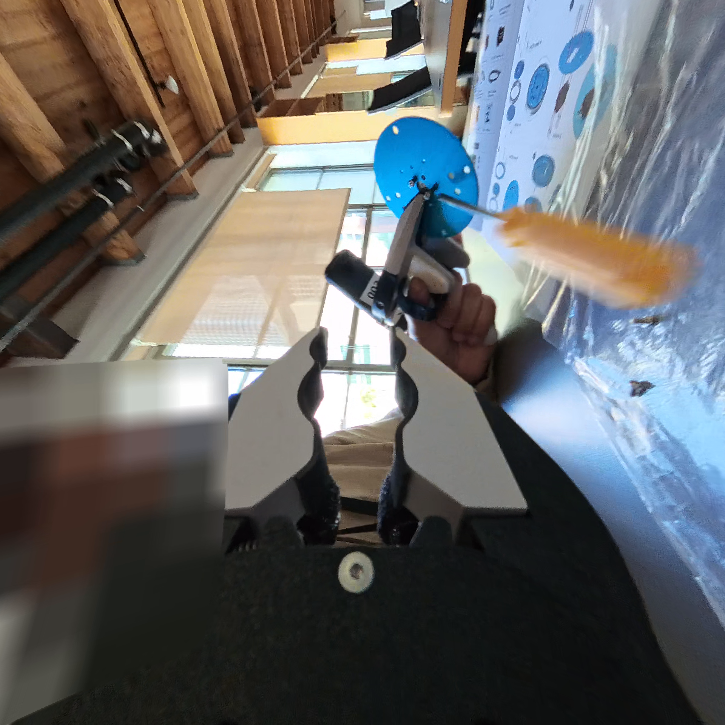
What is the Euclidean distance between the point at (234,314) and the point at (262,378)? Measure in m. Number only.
2.569
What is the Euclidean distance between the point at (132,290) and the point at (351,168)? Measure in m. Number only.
3.398
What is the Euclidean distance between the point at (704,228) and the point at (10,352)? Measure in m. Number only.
3.161
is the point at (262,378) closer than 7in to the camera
Yep.
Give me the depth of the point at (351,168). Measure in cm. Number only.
440.3
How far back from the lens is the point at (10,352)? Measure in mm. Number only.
2050
